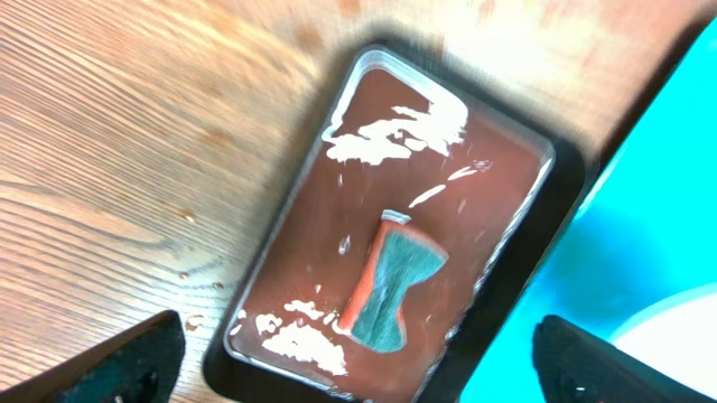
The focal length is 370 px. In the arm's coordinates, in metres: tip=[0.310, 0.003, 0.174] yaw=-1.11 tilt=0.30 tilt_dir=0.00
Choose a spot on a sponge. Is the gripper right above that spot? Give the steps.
Sponge: pixel (407, 256)
Where the gripper would land: (325, 203)
Gap right in the image ≈ 0.059 m
Gap up in the image ≈ -0.038 m
Image right, in the arm's axes = (cos(yaw), sin(yaw)) = (cos(-1.11), sin(-1.11)) = (0.445, -0.896)
Image up, in the arm's axes = (-sin(yaw), cos(yaw)) = (0.896, 0.445)
Move = gap right × image right + gap up × image up = 0.059 × (0.445, -0.896) + (-0.038) × (0.896, 0.445) = (-0.008, -0.070) m
Goal = tip + move = (0.310, 0.003) + (-0.008, -0.070) = (0.302, -0.067) m
Distance to move = √((-0.008)² + (-0.070)²) = 0.070 m
Lined up (within 0.02 m)? 0.070 ≥ 0.02, so no
